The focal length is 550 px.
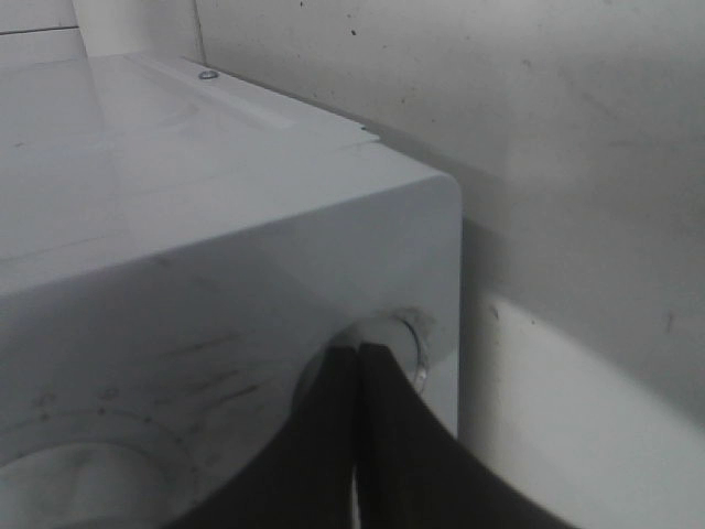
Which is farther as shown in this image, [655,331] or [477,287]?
[477,287]

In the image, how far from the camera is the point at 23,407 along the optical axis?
87mm

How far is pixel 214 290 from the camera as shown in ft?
0.320

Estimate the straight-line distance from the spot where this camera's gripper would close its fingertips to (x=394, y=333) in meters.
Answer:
0.015

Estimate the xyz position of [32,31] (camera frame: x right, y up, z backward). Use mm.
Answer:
(-411, 272, -713)

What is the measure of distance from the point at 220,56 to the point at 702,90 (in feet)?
0.848

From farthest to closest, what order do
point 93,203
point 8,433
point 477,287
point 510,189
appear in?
point 477,287 > point 510,189 > point 93,203 > point 8,433

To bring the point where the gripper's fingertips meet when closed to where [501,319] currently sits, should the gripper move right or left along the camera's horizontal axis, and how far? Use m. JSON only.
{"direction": "right", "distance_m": 0.040}

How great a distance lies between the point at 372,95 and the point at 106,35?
525 mm

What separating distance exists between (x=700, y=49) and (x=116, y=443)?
0.116 metres

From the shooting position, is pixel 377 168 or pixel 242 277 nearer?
pixel 242 277

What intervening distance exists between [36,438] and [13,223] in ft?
0.128

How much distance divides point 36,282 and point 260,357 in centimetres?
4.1

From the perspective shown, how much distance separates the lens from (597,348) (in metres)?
0.121

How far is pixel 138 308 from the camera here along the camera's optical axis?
0.091 m

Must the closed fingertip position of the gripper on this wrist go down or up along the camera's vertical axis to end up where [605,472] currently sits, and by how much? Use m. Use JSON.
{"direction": "down", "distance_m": 0.022}

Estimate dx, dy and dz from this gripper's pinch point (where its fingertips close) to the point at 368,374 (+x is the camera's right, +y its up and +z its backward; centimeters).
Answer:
(0.3, 0.7, 2.0)

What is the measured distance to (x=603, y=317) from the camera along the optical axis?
118 millimetres

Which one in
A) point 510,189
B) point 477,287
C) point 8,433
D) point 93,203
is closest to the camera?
point 8,433

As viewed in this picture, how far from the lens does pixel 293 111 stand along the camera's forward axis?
182 mm

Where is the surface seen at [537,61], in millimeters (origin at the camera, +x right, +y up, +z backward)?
(38, 38, -116)

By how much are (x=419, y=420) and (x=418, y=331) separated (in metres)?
0.043

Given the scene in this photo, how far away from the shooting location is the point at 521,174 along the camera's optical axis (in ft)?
0.419

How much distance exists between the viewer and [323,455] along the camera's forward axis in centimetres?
7.6

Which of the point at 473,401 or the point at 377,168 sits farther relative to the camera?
the point at 473,401

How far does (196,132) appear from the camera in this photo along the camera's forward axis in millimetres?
160

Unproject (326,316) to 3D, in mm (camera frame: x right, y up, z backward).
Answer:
(-5, -15, -112)
